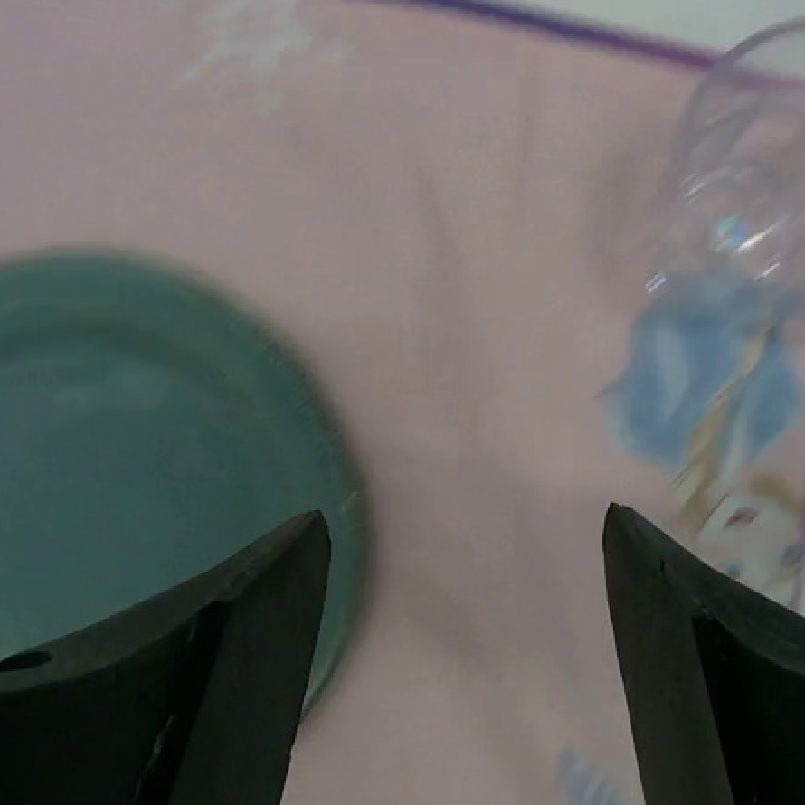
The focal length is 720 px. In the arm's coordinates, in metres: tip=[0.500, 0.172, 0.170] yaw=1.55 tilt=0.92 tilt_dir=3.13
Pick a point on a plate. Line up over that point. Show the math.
Plate: at (114, 427)
Spot straight below the gripper: (482, 496)
Gap right in the picture: about -0.142 m
Gap up in the picture: about 0.028 m
Picture right, in the arm's axes = (cos(yaw), sin(yaw)) = (cos(1.55), sin(1.55)) = (0.021, 1.000)
Picture up, in the arm's axes = (-sin(yaw), cos(yaw)) = (-1.000, 0.021)
Move = gap right * picture right + gap up * picture up = -0.142 * (0.021, 1.000) + 0.028 * (-1.000, 0.021) = (-0.031, -0.141) m
New position = tip + move = (0.500, 0.172) + (-0.031, -0.141) = (0.469, 0.031) m
Distance to move = sqrt((-0.031)^2 + (-0.141)^2) = 0.144 m
Lined up already (within 0.02 m)? 0.144 >= 0.02, so no
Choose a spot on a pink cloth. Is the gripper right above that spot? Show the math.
Pink cloth: at (436, 214)
Spot straight below the gripper: (482, 496)
Gap right in the picture: about -0.015 m
Gap up in the picture: about 0.109 m
Picture right, in the arm's axes = (cos(yaw), sin(yaw)) = (cos(1.55), sin(1.55)) = (0.021, 1.000)
Picture up, in the arm's axes = (-sin(yaw), cos(yaw)) = (-1.000, 0.021)
Move = gap right * picture right + gap up * picture up = -0.015 * (0.021, 1.000) + 0.109 * (-1.000, 0.021) = (-0.109, -0.013) m
New position = tip + move = (0.500, 0.172) + (-0.109, -0.013) = (0.391, 0.159) m
Distance to move = sqrt((-0.109)^2 + (-0.013)^2) = 0.110 m
Lined up (within 0.02 m)? 0.110 >= 0.02, so no
